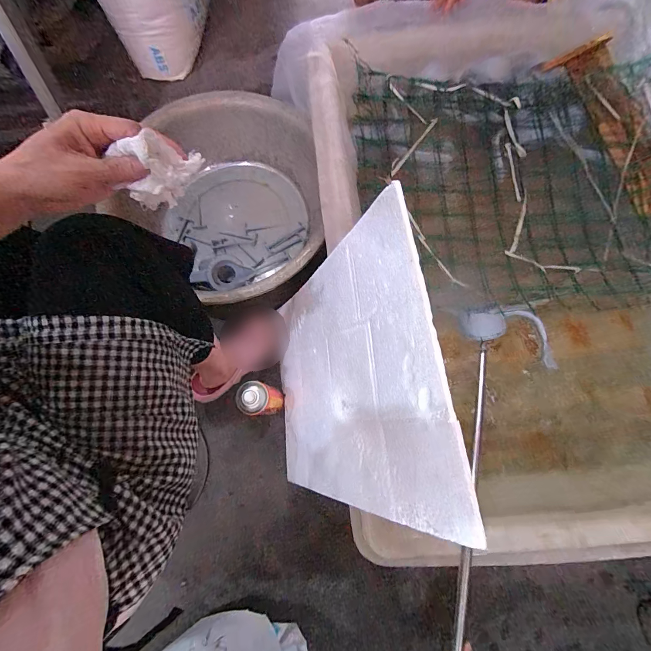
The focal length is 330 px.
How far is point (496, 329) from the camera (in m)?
0.62
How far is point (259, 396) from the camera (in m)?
0.68
